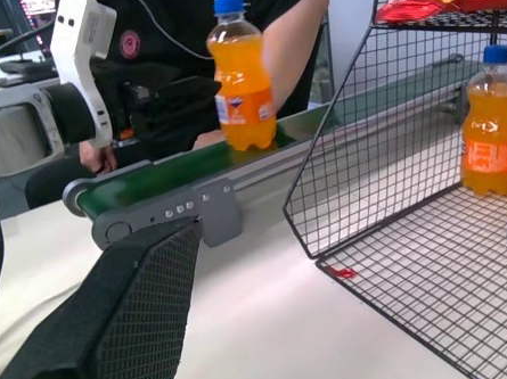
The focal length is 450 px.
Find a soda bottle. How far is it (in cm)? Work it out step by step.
Location: (495, 90)
Edge pixels: (485, 194), (499, 44)
Apparent size = sqrt((499 - 485)^2 + (194 - 44)^2) = 151 px
Physical size ≈ 15.5 cm
Depth = focal length * physical size / apparent size = 450 * 15.5 / 151 = 46.2 cm
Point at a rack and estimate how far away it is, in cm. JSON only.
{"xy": [377, 207], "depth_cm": 50.5}
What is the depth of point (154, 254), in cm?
7.6
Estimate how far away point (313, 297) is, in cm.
38.5
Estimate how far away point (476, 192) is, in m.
0.503
